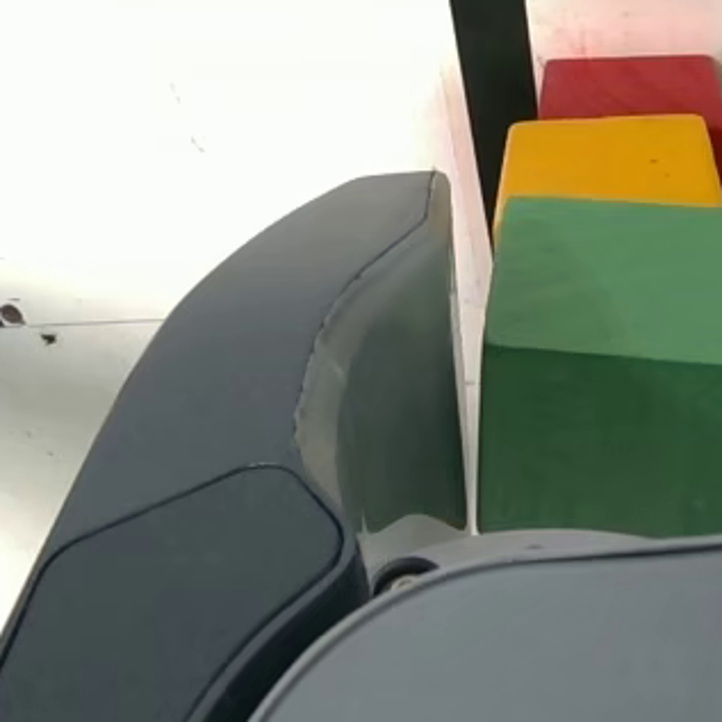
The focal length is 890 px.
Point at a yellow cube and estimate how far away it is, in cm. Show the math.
Pixel: (657, 158)
Edges: (502, 178), (712, 153)
Apparent size = √((712 - 502)² + (178 - 153)²) = 211 px
True size ≈ 4.0 cm
Distance from the camera = focal length × true size / apparent size = 890 × 4.0 / 211 = 16.9 cm
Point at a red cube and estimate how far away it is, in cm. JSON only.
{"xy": [586, 85], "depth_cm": 20.9}
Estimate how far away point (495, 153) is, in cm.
23.7
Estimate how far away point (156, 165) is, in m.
0.253
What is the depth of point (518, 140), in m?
0.180
